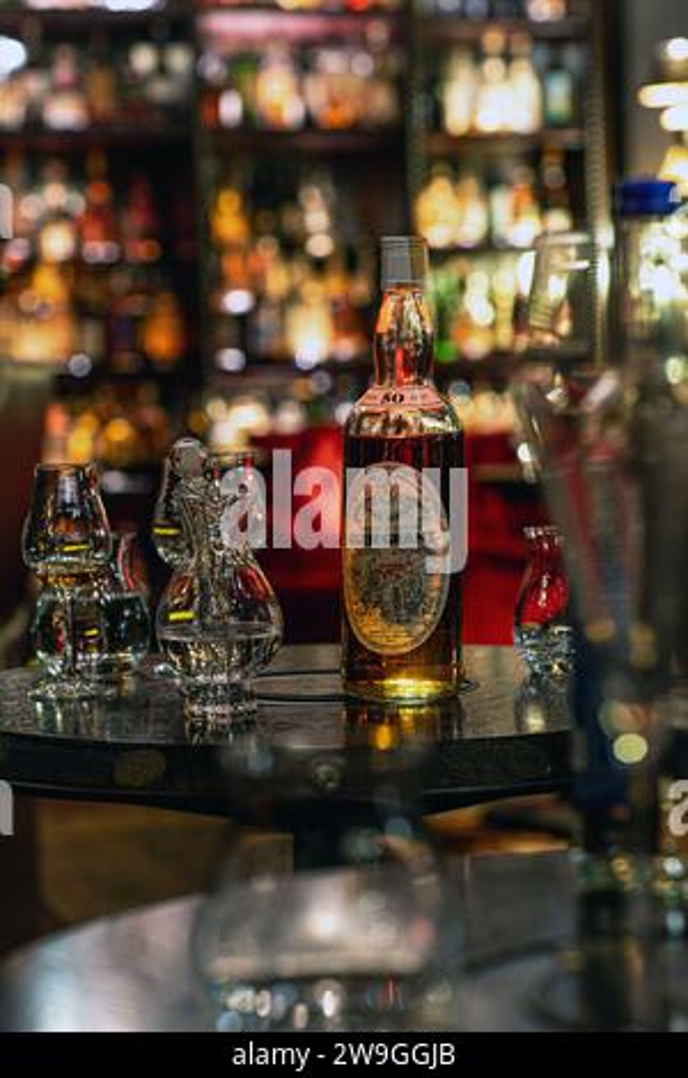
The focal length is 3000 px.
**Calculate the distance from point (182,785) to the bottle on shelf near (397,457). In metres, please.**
0.29

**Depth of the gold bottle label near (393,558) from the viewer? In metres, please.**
1.87

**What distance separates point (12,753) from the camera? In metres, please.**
1.77

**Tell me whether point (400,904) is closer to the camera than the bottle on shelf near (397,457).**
Yes.

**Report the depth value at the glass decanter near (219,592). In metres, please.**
1.87

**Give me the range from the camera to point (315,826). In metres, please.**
1.18

